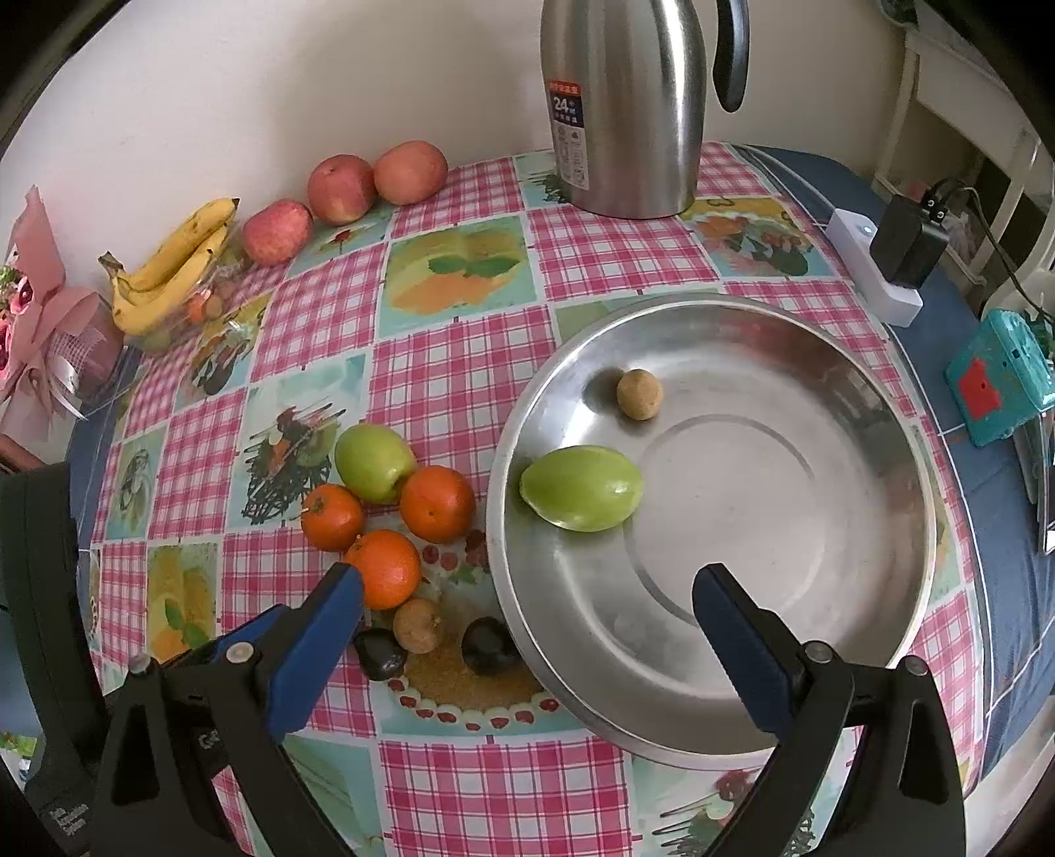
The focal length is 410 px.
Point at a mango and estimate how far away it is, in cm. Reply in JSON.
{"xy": [582, 486], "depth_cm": 16.7}
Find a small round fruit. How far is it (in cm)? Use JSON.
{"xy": [638, 394], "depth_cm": 19.8}
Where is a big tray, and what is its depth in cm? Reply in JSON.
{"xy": [713, 719], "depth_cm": 13.8}
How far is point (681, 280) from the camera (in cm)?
24.6
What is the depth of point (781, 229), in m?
0.259
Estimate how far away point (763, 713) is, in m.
0.063
